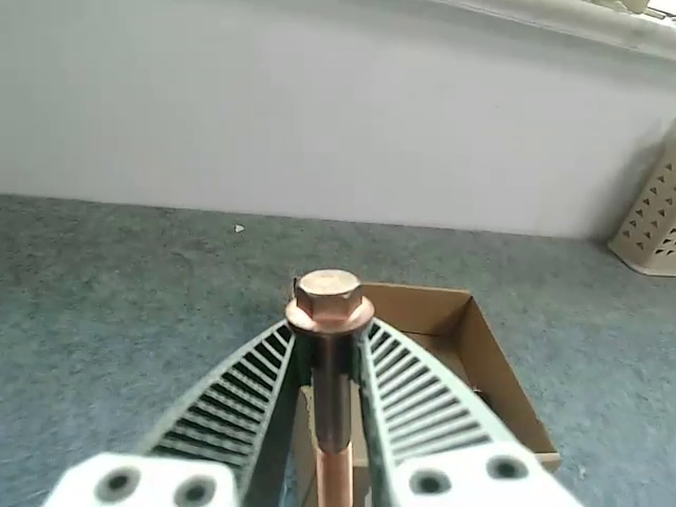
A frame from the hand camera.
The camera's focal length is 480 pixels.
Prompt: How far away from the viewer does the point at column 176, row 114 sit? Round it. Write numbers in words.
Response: Seventeen inches.

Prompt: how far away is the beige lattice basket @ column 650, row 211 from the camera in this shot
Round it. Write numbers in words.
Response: Twenty-two inches.

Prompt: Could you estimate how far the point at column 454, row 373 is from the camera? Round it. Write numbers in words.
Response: Fifteen inches.

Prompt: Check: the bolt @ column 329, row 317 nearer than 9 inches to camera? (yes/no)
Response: Yes.

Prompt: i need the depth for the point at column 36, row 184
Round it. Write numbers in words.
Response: Seventeen inches.

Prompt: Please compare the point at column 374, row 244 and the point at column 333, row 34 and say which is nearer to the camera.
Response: The point at column 333, row 34.

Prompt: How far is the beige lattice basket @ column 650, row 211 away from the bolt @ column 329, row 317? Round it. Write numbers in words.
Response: Twenty-three inches.

